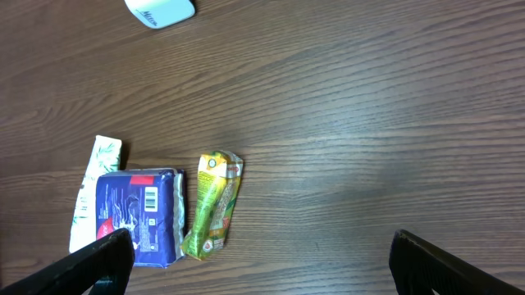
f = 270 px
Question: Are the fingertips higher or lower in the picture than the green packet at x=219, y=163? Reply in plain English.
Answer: In the picture, the fingertips appear lower than the green packet at x=219, y=163.

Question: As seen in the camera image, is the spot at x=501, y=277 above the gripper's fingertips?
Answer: No.

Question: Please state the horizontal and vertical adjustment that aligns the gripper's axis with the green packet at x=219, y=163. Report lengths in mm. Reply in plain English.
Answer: To line the gripper up with the green packet at x=219, y=163 in its own frame, it should move 52 millimetres to the left and 86 millimetres down.

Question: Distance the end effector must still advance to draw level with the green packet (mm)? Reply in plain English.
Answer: Depth-wise, along the approach, the green packet lies in front of the fingers by 221 millimetres.

